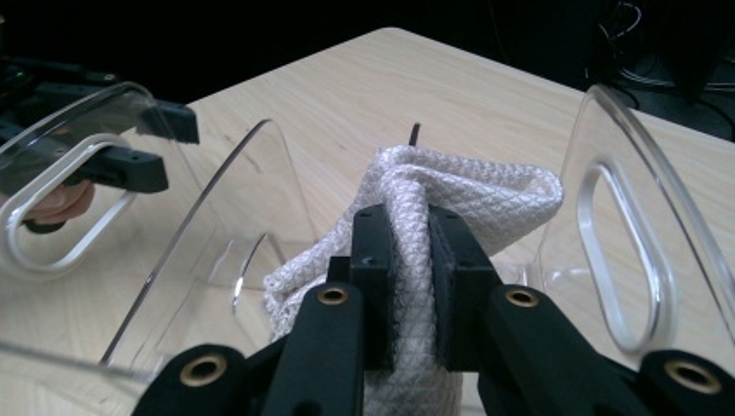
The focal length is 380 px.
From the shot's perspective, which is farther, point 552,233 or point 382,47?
point 382,47

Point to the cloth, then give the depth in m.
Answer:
(451, 196), 0.109 m

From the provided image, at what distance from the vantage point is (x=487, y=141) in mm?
373

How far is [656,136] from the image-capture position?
35.5cm

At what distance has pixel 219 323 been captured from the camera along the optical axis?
25.7cm

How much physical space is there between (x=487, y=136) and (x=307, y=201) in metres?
0.193

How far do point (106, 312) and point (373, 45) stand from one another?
18.79 inches

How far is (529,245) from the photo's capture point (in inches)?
10.98

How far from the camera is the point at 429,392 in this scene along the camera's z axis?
0.078 meters

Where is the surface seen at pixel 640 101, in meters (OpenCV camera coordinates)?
(1.134, -0.446, 1.542)

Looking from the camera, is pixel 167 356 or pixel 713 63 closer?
pixel 167 356

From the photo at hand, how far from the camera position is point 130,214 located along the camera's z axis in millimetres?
345

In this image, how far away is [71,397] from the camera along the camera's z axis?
22.9cm

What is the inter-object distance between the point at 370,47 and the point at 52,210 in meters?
0.450

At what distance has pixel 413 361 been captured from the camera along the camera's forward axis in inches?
3.11

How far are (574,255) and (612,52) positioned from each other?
64.27 inches

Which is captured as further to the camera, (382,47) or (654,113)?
(654,113)

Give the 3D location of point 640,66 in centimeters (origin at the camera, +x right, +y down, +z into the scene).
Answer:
(121.4, -63.1, 165.1)
